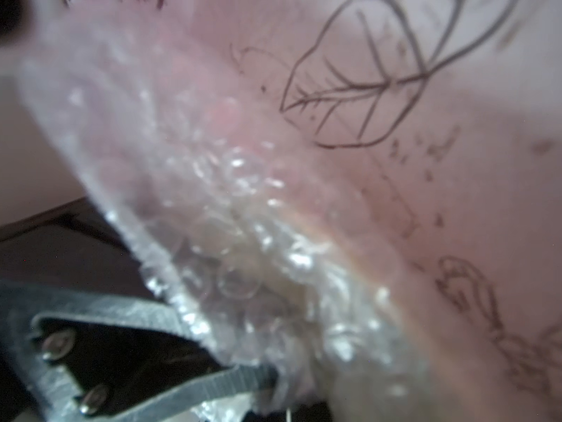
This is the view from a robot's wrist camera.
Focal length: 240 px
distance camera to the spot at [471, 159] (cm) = 3.8
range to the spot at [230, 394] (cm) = 6.2
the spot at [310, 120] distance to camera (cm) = 6.2
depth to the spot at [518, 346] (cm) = 4.2
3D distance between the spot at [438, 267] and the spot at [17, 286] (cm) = 9.5
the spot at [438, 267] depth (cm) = 4.9
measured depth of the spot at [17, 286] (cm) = 5.7
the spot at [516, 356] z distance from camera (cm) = 4.3
